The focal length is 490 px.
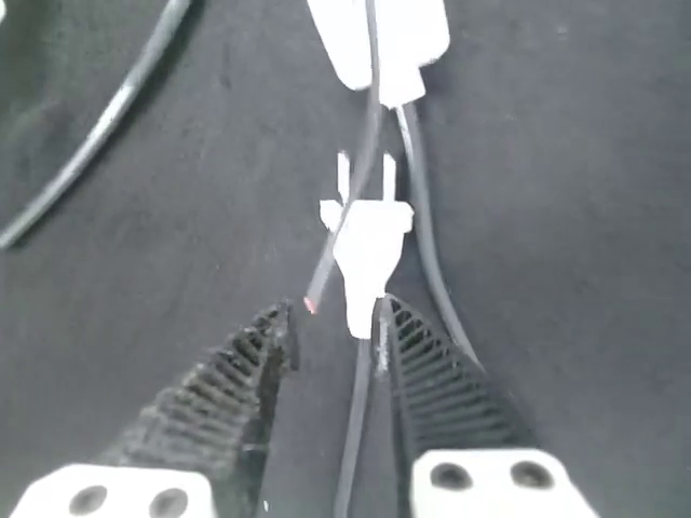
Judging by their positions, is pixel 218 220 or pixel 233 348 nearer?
pixel 233 348

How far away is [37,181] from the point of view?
147mm

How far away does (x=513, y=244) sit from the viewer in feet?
0.480

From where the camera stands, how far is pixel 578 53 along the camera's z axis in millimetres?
135

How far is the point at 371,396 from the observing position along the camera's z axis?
0.158m

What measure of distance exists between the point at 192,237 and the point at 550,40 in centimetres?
11.6

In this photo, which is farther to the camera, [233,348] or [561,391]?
[561,391]

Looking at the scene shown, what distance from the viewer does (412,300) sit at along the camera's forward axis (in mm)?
151

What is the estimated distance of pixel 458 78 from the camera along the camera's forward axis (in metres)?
0.137

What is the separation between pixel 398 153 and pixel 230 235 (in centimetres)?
5.6

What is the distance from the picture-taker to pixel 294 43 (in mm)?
137

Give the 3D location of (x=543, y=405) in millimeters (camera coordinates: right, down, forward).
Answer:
(65, 49, 157)

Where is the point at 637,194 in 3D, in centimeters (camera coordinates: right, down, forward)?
(8.6, -1.6, 14.2)

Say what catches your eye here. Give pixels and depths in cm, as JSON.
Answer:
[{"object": "white block", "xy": [421, 32], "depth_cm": 12.6}]

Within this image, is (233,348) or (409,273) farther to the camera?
(409,273)

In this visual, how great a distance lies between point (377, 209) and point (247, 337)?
0.170 ft

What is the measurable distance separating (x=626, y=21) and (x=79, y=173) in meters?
0.160

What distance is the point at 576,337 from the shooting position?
15.2cm
